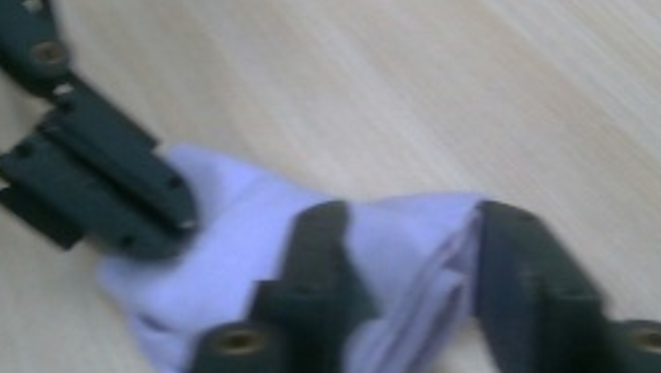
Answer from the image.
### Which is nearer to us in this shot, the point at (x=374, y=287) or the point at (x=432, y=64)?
The point at (x=374, y=287).

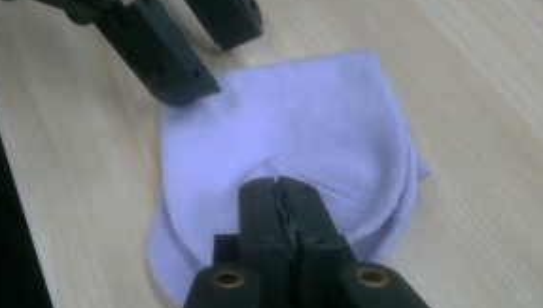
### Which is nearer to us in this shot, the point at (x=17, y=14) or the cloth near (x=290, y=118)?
The cloth near (x=290, y=118).

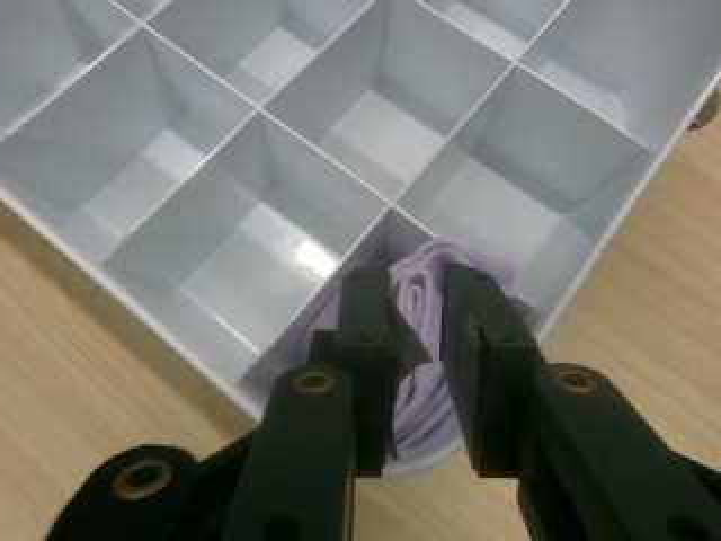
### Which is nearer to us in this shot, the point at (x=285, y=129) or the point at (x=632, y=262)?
The point at (x=285, y=129).

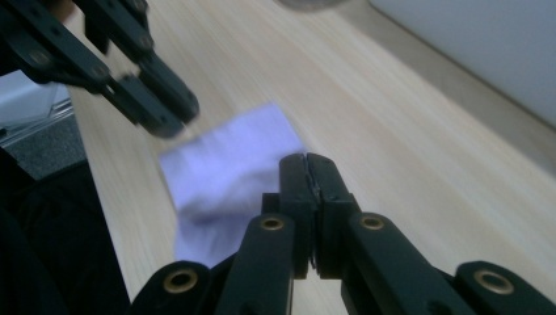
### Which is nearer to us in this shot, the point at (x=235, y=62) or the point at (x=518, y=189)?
The point at (x=518, y=189).

